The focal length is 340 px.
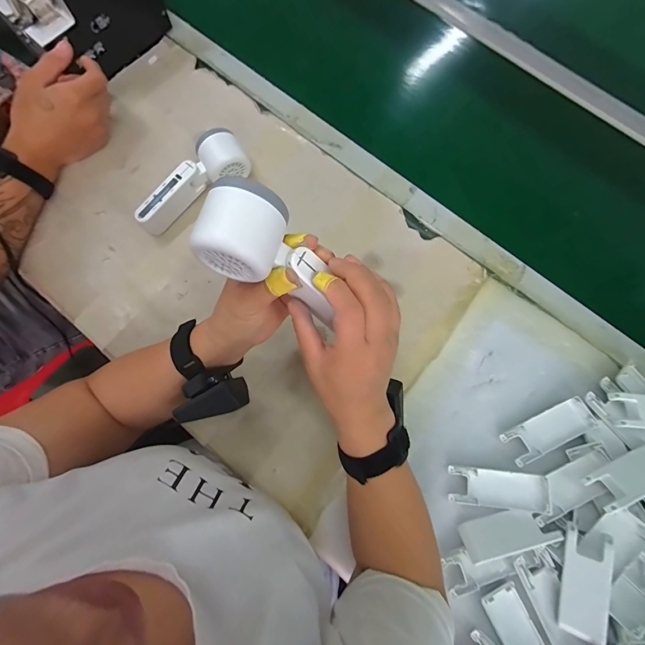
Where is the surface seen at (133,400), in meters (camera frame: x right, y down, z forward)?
(-0.193, 0.080, 0.348)

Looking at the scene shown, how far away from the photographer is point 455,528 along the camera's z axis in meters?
0.38

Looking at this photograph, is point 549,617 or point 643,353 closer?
point 549,617

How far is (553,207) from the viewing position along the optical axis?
551mm

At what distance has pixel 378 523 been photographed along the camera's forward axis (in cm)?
34.1

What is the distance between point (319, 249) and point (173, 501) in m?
0.23

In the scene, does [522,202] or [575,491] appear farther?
[522,202]

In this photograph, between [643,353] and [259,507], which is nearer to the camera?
[259,507]

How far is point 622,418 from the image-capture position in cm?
37.7

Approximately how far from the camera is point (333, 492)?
0.39 metres

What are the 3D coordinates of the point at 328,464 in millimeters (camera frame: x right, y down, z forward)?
(7, 164, 396)

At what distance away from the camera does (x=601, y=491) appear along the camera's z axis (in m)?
0.36

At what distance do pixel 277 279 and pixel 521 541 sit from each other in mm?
370

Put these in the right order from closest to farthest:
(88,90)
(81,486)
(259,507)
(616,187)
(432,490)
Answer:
(81,486)
(259,507)
(432,490)
(88,90)
(616,187)

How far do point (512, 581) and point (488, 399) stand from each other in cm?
18.8

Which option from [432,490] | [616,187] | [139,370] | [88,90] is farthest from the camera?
[616,187]

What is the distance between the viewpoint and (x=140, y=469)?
0.913 ft

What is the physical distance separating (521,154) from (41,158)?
713 mm

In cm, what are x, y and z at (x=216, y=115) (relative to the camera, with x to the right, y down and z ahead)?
(-15.7, -30.8, 50.6)

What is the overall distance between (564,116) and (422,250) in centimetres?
34.2

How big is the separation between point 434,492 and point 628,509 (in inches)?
7.33

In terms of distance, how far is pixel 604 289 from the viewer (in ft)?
1.61

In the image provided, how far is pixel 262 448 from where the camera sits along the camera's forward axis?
403 mm
